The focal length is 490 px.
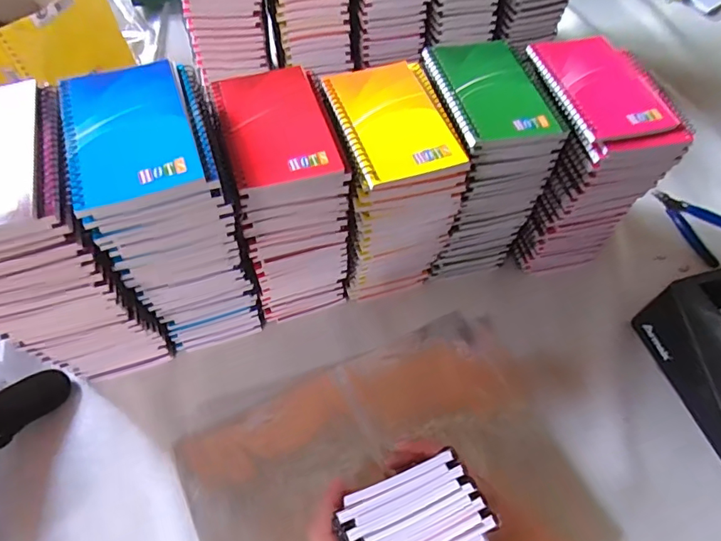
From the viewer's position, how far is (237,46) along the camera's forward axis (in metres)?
0.608

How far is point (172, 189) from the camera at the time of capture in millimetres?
322

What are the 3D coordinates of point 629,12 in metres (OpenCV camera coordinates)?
(0.474, -0.454, 0.862)

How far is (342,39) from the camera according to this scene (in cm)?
63.8

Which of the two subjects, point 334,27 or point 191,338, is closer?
point 191,338

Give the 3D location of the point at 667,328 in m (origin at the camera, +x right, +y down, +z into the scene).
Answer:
(0.311, 0.059, 0.494)

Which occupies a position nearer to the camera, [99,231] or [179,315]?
[99,231]

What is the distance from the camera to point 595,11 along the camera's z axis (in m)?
0.907

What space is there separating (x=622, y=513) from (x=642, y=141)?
13.22 inches

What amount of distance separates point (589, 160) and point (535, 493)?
30.1 cm

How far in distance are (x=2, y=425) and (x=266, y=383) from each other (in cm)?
22.9

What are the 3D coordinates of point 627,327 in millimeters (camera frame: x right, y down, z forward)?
(296, 63, 541)

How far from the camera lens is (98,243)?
324mm

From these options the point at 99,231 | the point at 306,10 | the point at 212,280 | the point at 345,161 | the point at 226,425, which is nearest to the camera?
the point at 99,231

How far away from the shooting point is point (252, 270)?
44.5 cm

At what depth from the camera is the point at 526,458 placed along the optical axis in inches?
18.41

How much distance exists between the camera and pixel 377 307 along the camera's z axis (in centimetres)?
55.7

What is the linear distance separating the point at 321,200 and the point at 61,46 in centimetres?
43.8

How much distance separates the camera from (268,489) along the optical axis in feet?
1.459

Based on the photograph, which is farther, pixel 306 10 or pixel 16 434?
pixel 306 10

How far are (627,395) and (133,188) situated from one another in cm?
49.5

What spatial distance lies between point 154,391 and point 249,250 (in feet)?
0.607

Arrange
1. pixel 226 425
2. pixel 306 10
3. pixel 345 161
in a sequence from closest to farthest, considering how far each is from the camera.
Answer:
pixel 345 161 → pixel 226 425 → pixel 306 10
